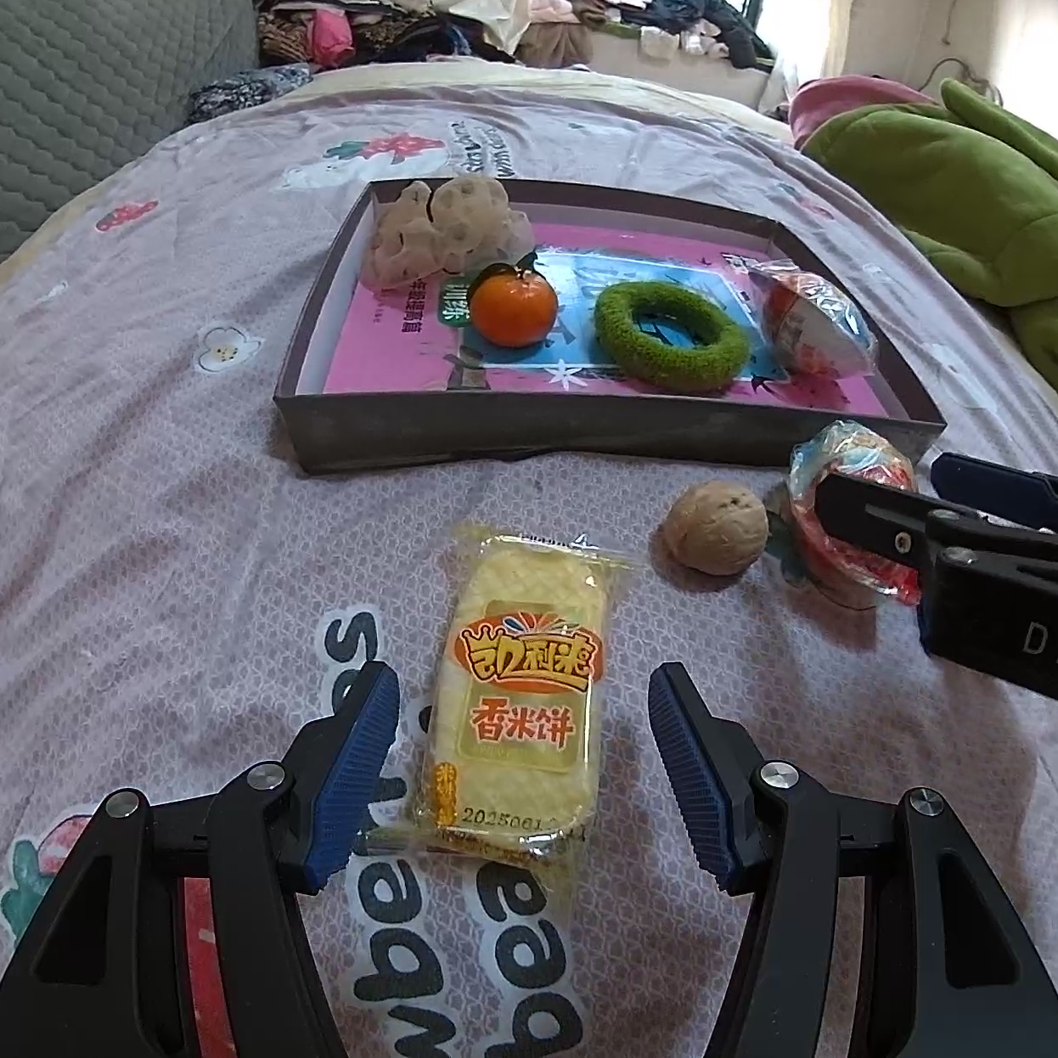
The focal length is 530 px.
Does the yellow rice-cracker packet come in wider than 2 centimetres? True or false?
=> true
Horizontally in the photo, is the path from the wrapped egg toy to the dark shallow tray at [605, 439] to the right or to the left?
=> left
Taking the beige scrunchie as the reference point, is the wrapped egg toy to the right or to the left in the picture?
=> right
To bring the yellow rice-cracker packet to the wrapped egg toy, should the robot move it toward the left or the right side of the image?
=> right
